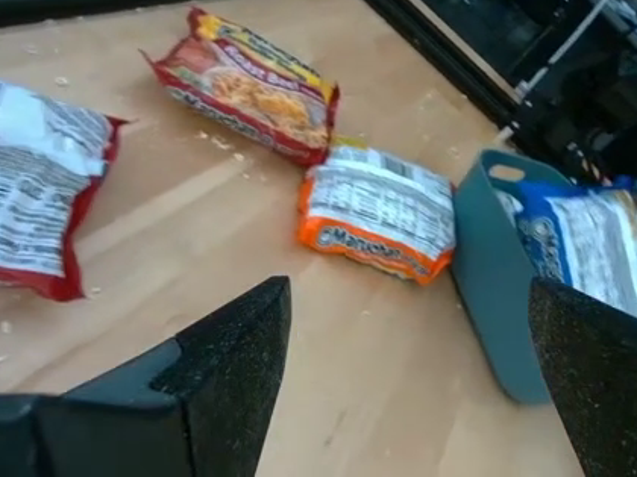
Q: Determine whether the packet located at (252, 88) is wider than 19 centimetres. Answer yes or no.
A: No
